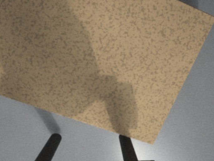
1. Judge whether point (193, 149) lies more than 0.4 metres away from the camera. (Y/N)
N.
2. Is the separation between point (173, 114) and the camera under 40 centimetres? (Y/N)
Y.
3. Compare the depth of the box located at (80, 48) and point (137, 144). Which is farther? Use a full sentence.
Seen from the camera, of the box located at (80, 48) and point (137, 144) the further one is point (137, 144).
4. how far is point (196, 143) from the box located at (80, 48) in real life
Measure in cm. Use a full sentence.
Point (196, 143) lies at a distance from the box located at (80, 48) of about 18.9 centimetres.
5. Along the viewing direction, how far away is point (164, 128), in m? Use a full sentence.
Measured from the camera, point (164, 128) is 0.187 metres away.
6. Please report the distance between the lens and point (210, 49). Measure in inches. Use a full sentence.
Looking through the camera, point (210, 49) is about 6.7 inches away.
